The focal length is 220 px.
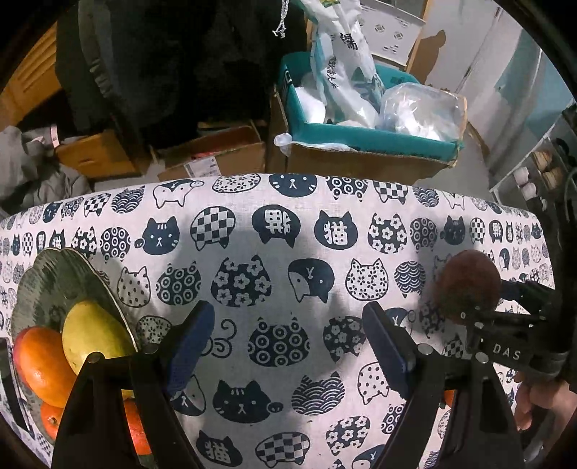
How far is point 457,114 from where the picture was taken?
0.851 ft

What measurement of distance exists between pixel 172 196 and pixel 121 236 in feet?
0.21

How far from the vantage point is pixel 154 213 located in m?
0.17

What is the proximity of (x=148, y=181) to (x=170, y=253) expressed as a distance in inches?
24.37

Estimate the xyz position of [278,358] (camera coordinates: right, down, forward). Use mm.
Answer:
(-5, 77, 133)

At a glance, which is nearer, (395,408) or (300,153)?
(395,408)

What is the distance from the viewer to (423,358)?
0.07 m

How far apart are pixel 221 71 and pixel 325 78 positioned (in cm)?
19.8

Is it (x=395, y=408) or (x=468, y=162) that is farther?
(x=468, y=162)

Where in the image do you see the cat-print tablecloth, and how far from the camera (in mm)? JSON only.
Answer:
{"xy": [281, 238], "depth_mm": 166}

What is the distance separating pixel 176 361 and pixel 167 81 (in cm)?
39.9

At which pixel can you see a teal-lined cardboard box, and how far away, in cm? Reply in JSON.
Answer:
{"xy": [364, 141], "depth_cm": 29.1}

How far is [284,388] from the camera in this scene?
12.7cm

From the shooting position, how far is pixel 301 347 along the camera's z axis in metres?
0.14

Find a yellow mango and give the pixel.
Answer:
[96,334]

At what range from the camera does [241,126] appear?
0.55 meters

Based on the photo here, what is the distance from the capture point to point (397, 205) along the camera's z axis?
0.19 m

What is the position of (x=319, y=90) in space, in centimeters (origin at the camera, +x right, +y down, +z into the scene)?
(5.6, -26.3, 31.2)

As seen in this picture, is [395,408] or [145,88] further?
[145,88]

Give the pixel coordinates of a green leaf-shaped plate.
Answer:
(54, 274)

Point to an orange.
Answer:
(43, 364)

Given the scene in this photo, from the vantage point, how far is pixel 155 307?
14.7 centimetres
